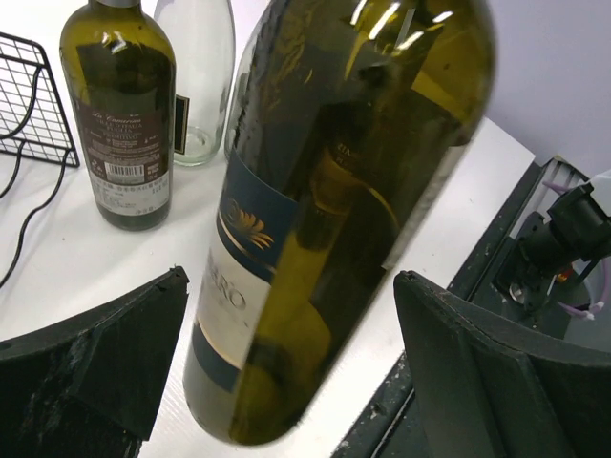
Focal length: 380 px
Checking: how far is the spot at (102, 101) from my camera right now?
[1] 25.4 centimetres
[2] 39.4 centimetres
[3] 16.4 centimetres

[1]

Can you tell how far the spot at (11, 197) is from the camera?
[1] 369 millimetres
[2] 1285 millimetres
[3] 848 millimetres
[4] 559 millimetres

[1]

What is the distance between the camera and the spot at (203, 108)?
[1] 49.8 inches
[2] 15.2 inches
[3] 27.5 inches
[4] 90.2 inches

[2]

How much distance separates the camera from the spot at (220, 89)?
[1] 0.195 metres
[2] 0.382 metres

[2]

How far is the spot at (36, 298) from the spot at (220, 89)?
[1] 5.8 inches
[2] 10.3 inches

[2]

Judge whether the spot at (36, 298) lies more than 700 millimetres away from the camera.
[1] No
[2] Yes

[1]

